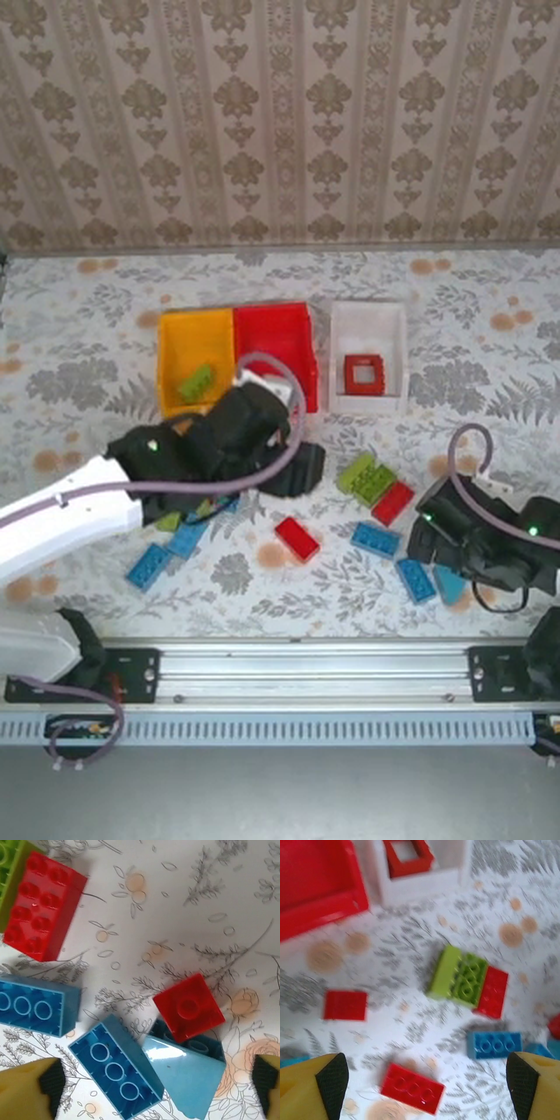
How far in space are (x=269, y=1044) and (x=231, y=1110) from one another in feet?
0.182

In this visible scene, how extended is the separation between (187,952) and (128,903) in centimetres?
5.2

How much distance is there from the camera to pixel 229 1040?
14.9 centimetres

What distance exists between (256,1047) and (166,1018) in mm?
66

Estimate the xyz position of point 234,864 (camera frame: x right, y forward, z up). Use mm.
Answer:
(58, 134, 71)

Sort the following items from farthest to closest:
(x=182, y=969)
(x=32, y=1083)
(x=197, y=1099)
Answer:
(x=182, y=969)
(x=197, y=1099)
(x=32, y=1083)

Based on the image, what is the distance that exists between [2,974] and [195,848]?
16.6 cm

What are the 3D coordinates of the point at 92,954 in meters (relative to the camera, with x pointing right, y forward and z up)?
(-0.034, 0.166, 0.019)

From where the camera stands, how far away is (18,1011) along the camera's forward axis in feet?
0.526

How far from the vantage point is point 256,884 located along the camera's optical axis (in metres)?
0.133

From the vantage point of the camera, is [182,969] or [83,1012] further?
[83,1012]

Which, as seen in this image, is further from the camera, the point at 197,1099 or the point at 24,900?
the point at 24,900

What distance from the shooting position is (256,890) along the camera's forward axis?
133 mm

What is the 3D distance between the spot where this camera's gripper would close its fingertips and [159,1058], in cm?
3.8

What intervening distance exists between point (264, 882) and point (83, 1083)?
191 millimetres

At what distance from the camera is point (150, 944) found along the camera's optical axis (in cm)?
15.4

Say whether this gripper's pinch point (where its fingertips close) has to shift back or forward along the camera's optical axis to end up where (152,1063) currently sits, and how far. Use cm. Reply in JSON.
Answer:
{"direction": "forward", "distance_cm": 3.8}

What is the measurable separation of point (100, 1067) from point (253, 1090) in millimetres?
106

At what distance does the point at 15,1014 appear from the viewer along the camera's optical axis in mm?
169

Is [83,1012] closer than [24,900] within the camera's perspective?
No

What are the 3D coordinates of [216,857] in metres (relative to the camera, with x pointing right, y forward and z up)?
(0.047, 0.137, 0.076)

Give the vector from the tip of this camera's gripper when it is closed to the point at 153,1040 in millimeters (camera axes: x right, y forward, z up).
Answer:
(0, 36, 1)

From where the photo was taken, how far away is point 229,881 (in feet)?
0.448

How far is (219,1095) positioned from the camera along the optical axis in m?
0.156

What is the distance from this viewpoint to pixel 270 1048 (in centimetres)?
14.3

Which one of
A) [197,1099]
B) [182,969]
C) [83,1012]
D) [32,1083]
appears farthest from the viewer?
[83,1012]

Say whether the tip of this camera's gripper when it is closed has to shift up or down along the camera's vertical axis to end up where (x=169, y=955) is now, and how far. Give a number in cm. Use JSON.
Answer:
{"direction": "up", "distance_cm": 5.2}
